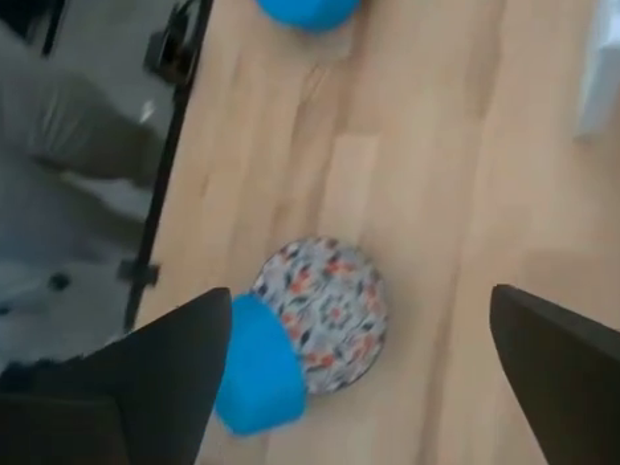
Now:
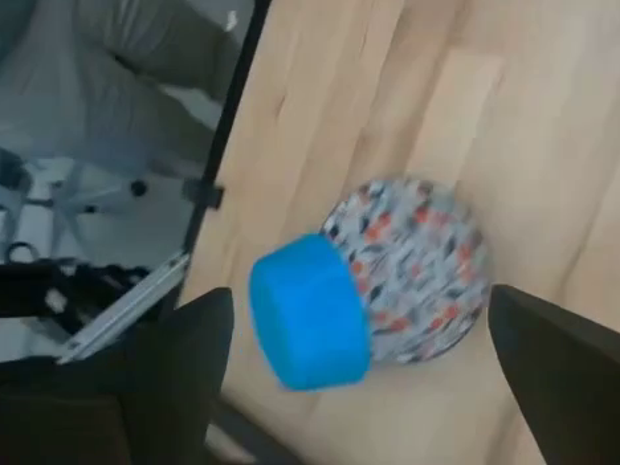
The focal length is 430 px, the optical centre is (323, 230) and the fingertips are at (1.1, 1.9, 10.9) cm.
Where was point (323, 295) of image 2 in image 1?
[261, 345]
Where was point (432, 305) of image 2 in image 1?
[352, 339]
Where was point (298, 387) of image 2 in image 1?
[248, 431]
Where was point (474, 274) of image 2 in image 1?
[379, 307]
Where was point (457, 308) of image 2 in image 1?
[371, 336]
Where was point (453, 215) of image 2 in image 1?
[357, 262]
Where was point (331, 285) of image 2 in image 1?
[267, 336]
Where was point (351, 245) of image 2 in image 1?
[279, 299]
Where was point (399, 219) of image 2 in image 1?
[316, 271]
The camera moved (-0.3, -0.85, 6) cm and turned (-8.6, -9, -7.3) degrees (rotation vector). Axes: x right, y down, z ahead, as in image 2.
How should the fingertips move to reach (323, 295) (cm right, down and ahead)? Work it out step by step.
Same point in image 1: (261, 345)
Lens distortion: small
Without the rotation = (261, 345) rotated by (8.6, 9, 7.3) degrees = (320, 273)
Shift in y = 273 - 295 = -22 px
Pixels from centre = 273 - 230 = 43 px
Depth = (focal length · move down - pixels from centre · move ahead) / shift = (430 · (-0.85) - 43 · 6) / (-22) = (-365.5 - 258) / (-22) = -623.5 / (-22) = 28.3 cm
Right of the camera = (x - centre x) · depth / focal length = (323 - 323) · 28.3 / 430 = 0.0 cm
Down from the camera = (y - centre y) · depth / focal length = (295 - 230) · 28.3 / 430 = 4.3 cm
From the fingertips = (right, down, depth) - fingertips = (0.0, 4.3, 28.3) - (1.1, 1.9, 10.9) = (-1.1, 2.4, 17.4) cm
Is that point where the fingertips would close? no
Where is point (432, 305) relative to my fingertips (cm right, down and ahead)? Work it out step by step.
Same point in image 1: (352, 339)
Lens distortion: small
Without the rotation = (352, 339) rotated by (8.6, 9, 7.3) degrees = (409, 281)
Shift in y = 281 - 305 = -24 px
Pixels from centre = 281 - 230 = 51 px
Depth = (focal length · move down - pixels from centre · move ahead) / shift = (430 · (-0.85) - 51 · 6) / (-24) = (-365.5 - 306) / (-24) = -671.5 / (-24) = 28.0 cm
Right of the camera = (x - centre x) · depth / focal length = (432 - 323) · 28.0 / 430 = 7.1 cm
Down from the camera = (y - centre y) · depth / focal length = (305 - 230) · 28.0 / 430 = 4.9 cm
From the fingertips = (right, down, depth) - fingertips = (7.1, 4.9, 28.0) - (1.1, 1.9, 10.9) = (6.0, 3.0, 17.1) cm
Is that point where the fingertips would close? no
